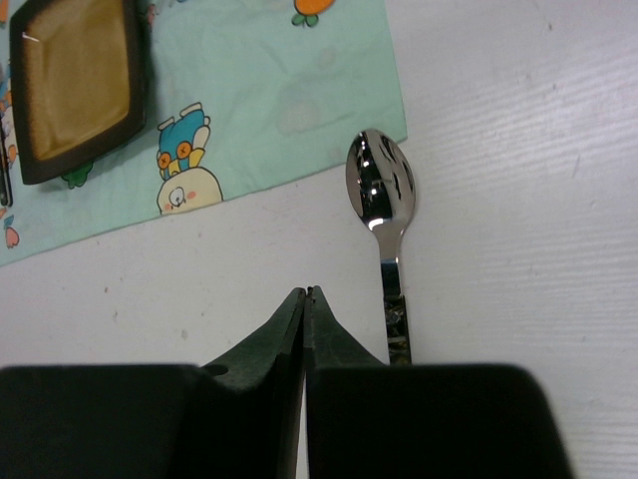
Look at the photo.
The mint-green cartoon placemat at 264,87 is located 7.8 inches from the end effector's fingertips.
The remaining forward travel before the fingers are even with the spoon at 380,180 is 3.6 inches.
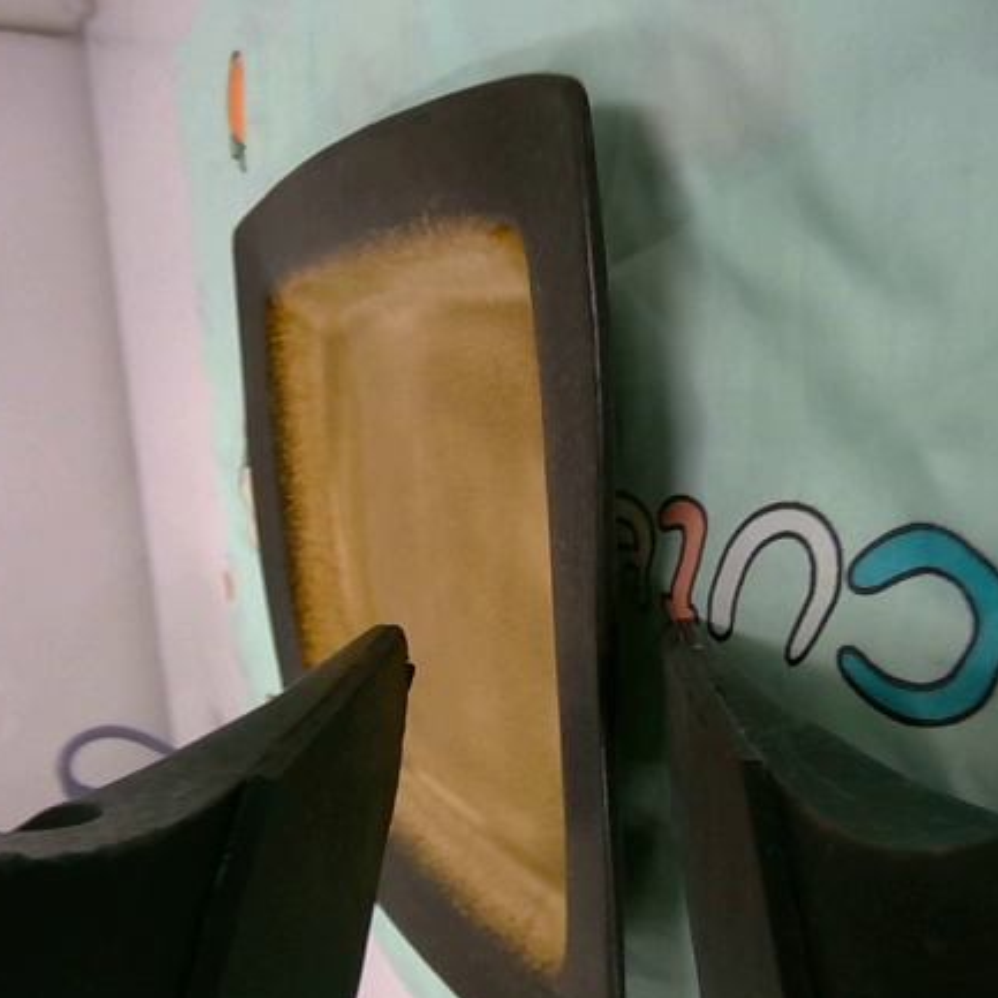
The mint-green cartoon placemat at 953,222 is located 3.4 inches from the end effector's fingertips.
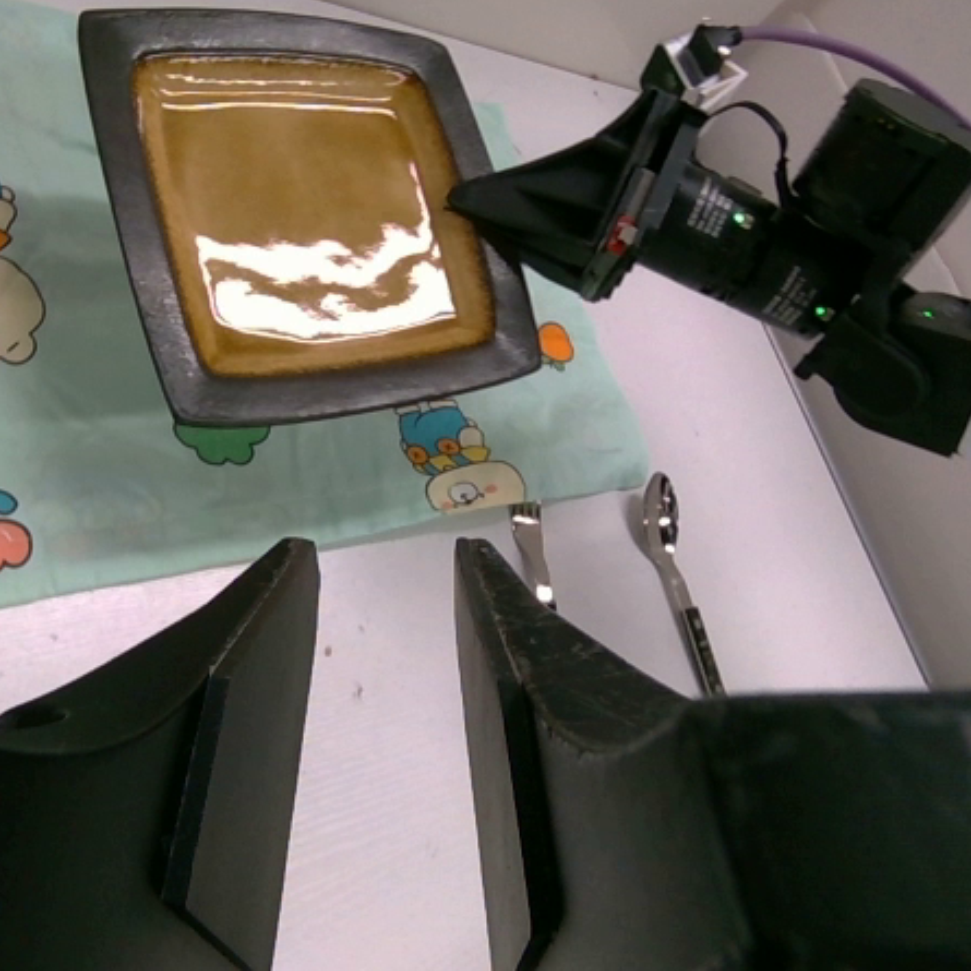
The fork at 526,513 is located 16.4 inches from the end effector's fingertips.
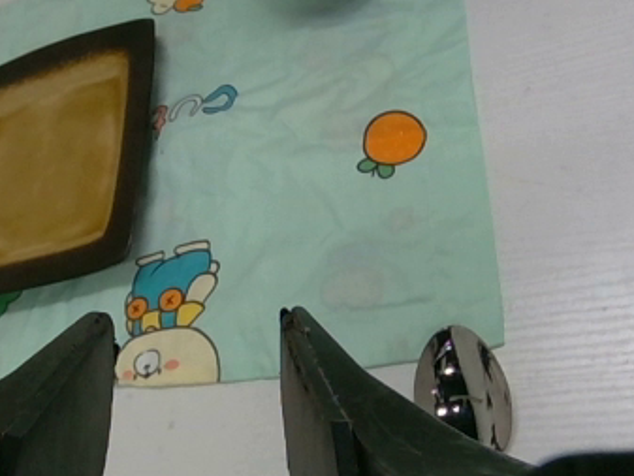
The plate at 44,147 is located 16.7 inches from the end effector's fingertips.
